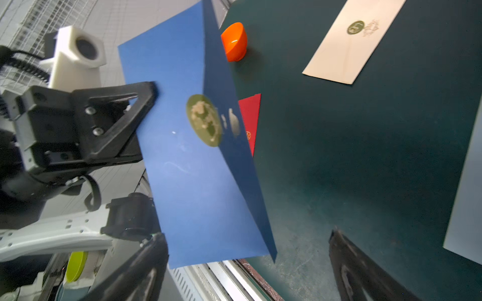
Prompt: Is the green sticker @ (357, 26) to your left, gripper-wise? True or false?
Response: False.

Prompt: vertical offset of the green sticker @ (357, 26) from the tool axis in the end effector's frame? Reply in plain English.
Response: The up/down offset of the green sticker @ (357, 26) from the tool axis, in the gripper's frame, is 139 millimeters up.

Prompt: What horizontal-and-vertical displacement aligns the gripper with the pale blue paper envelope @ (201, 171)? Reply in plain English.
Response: Needs 36 millimeters left and 10 millimeters up to point at the pale blue paper envelope @ (201, 171).

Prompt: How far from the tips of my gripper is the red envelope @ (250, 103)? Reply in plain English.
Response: It measures 378 millimeters.

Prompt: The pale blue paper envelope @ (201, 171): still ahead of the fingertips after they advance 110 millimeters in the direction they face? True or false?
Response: False.

